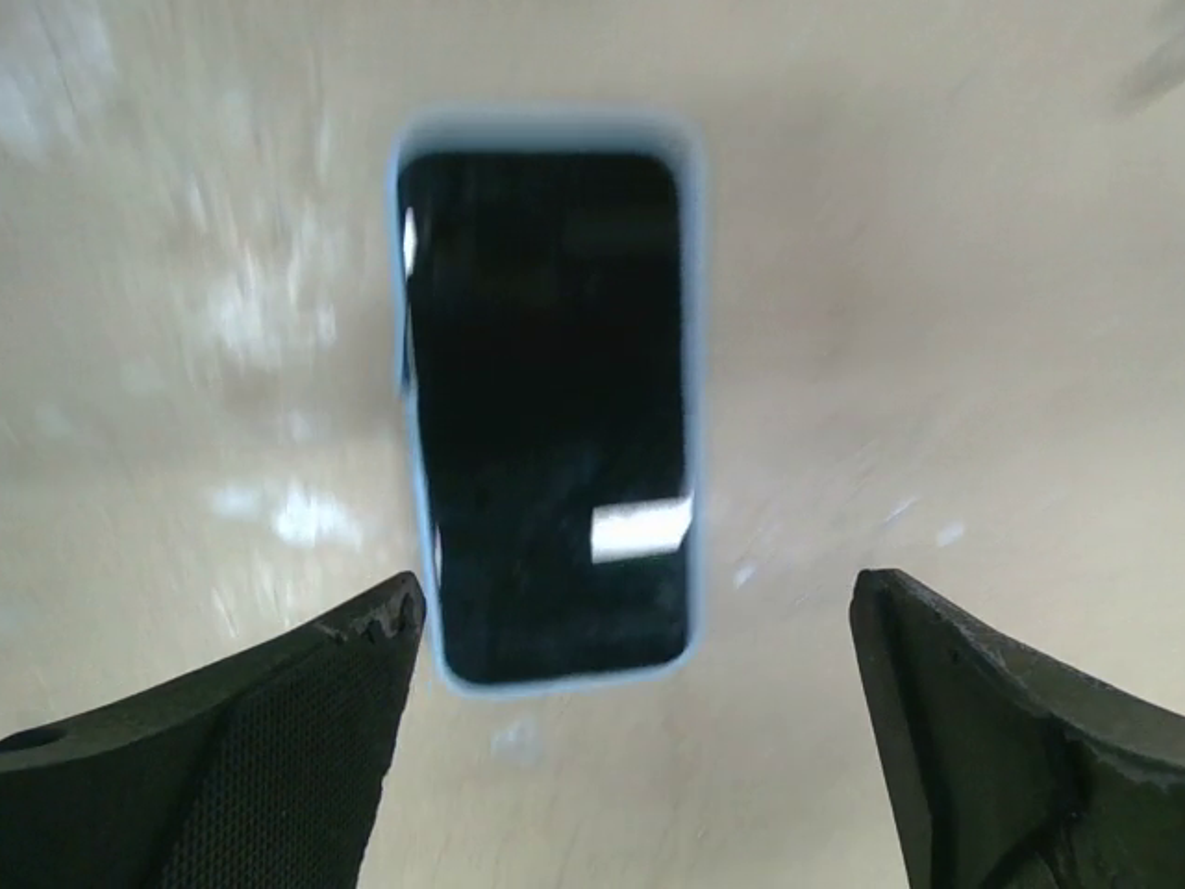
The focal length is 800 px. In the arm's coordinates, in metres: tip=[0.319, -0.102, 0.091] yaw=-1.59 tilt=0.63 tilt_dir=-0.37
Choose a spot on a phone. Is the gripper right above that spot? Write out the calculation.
Phone: at (547, 408)
Spot straight below the gripper: (602, 487)
Gap right in the image ~ -0.013 m
Gap up in the image ~ 0.022 m
Image right, in the arm's axes = (cos(yaw), sin(yaw)) = (cos(-1.59), sin(-1.59)) = (-0.019, -1.000)
Image up, in the arm's axes = (-sin(yaw), cos(yaw)) = (1.000, -0.019)
Move = gap right * image right + gap up * image up = -0.013 * (-0.019, -1.000) + 0.022 * (1.000, -0.019) = (0.022, 0.013) m
Target = tip + move = (0.319, -0.102) + (0.022, 0.013) = (0.341, -0.089) m
Distance to move = sqrt(0.022**2 + 0.013**2) = 0.026 m
Lined up (within 0.02 m)? 0.026 >= 0.02, so no
